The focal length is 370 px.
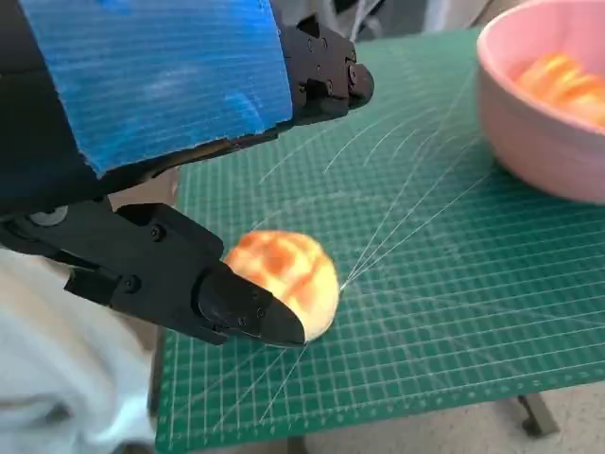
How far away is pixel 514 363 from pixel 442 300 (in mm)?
55

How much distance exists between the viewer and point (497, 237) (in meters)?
0.28

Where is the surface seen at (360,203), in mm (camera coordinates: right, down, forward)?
(49, -21, 308)

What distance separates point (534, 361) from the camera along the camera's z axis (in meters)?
0.22

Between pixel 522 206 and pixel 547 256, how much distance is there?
4.8 cm

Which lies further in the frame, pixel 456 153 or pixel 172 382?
pixel 456 153

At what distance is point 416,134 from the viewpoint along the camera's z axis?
35.7cm

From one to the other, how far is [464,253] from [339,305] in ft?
0.34

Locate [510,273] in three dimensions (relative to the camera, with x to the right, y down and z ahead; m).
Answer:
(0.148, 0.031, 0.260)

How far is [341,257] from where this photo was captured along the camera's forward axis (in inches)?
10.87

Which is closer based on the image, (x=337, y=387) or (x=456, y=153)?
(x=337, y=387)

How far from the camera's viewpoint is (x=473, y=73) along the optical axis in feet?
1.36

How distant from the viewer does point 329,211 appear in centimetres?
30.5

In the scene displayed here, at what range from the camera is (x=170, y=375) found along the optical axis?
228 mm

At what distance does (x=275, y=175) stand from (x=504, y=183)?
19.7 cm

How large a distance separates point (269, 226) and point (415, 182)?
0.13 m

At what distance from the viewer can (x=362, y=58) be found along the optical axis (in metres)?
0.45

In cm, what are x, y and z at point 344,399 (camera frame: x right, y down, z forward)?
(2.5, 9.9, 21.5)

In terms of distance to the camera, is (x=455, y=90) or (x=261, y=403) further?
(x=455, y=90)

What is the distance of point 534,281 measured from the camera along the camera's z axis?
25.5cm

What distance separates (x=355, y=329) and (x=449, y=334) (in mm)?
59
